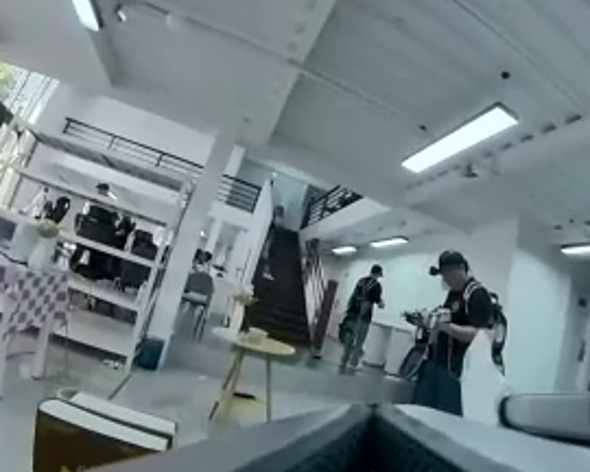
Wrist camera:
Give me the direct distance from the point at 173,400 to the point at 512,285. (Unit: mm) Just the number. 3839
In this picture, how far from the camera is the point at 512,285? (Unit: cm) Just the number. 342.8
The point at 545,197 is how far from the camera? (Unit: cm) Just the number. 305.3
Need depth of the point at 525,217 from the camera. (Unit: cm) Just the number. 361.7
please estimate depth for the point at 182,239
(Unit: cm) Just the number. 355.1
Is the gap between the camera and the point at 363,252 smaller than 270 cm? nope
